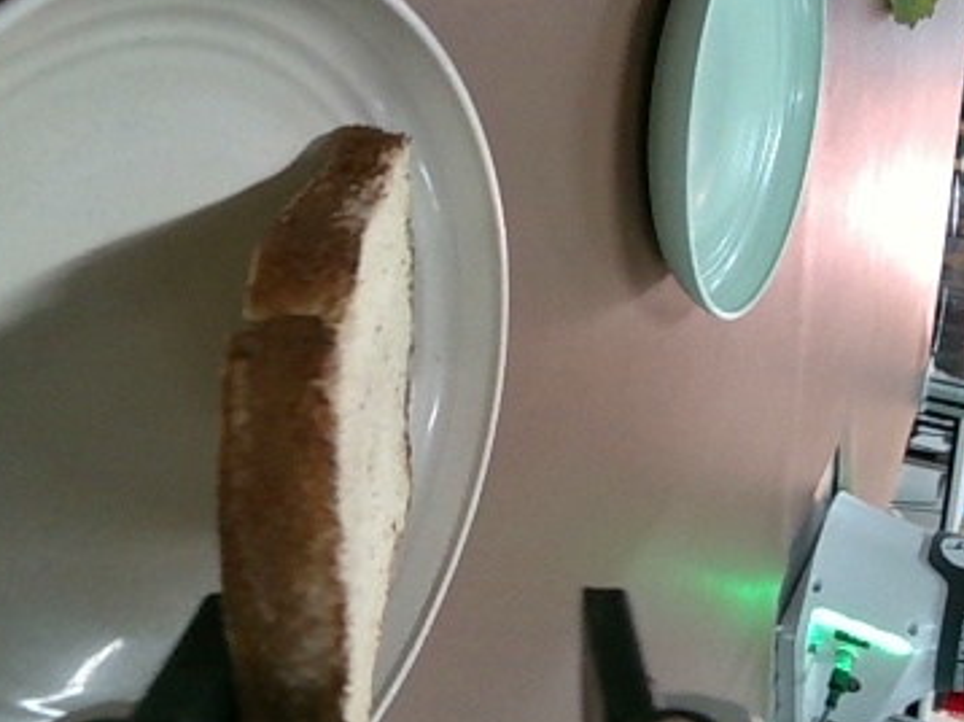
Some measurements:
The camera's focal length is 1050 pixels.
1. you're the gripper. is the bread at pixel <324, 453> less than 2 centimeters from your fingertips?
No.
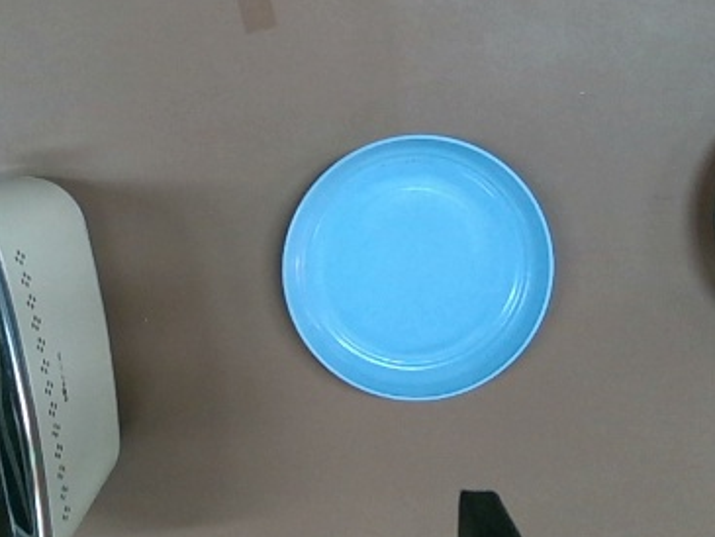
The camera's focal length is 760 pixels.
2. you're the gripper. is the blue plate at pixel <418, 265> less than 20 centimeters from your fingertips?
No.
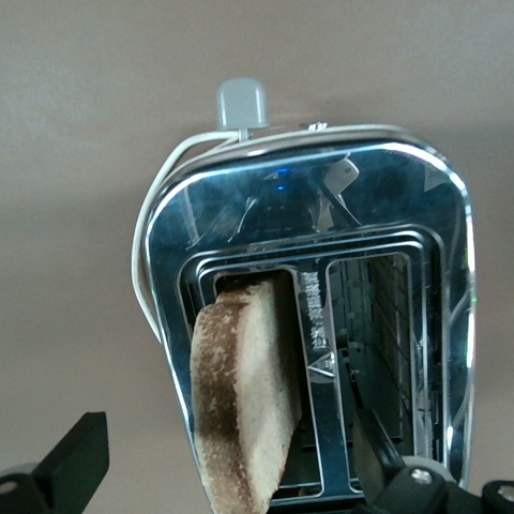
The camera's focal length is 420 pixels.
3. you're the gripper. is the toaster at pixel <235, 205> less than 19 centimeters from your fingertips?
Yes.
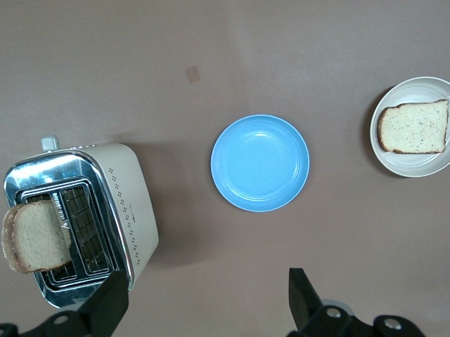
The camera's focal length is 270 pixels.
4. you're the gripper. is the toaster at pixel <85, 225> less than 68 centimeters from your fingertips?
Yes.
